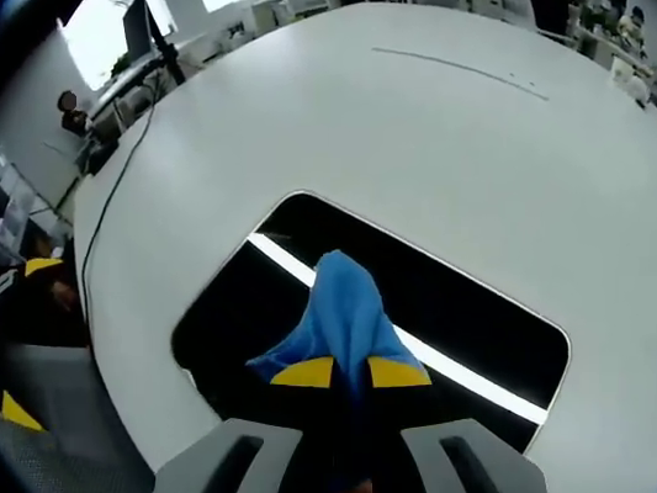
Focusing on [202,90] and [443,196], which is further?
[202,90]

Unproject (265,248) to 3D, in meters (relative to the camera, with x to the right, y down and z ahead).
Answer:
(-0.042, 0.001, 0.173)

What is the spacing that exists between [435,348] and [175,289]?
0.185 m

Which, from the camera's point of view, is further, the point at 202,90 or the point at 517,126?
the point at 202,90

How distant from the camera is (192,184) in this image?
9.37 inches

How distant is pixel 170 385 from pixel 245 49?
716 mm

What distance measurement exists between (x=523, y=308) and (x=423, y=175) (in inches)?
4.66

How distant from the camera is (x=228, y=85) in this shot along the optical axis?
1.213 feet

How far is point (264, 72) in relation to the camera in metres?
0.365

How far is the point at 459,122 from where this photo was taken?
20.6cm

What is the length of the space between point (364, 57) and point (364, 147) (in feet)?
0.776

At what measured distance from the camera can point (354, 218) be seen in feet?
0.554

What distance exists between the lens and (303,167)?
211mm

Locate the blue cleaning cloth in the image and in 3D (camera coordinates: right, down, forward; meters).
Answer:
[342,312], at (0.006, 0.030, 0.114)

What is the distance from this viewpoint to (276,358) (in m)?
0.125

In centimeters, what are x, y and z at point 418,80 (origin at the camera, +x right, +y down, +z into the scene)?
(10.8, -20.3, 25.8)

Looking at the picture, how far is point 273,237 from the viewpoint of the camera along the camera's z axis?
6.93 inches

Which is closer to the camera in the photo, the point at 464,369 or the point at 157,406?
the point at 464,369
